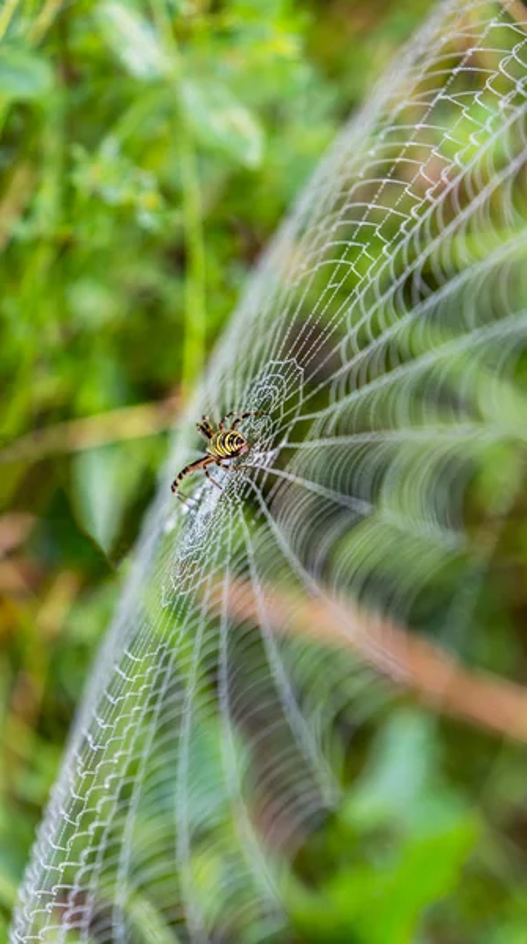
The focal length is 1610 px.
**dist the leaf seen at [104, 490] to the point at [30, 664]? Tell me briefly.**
8.8 centimetres

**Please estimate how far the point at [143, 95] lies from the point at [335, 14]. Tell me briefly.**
Estimated: 14.0 centimetres.

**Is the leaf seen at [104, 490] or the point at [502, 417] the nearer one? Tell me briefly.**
The leaf seen at [104, 490], it seems.

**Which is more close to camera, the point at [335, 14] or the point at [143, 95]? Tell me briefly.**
The point at [143, 95], it seems.

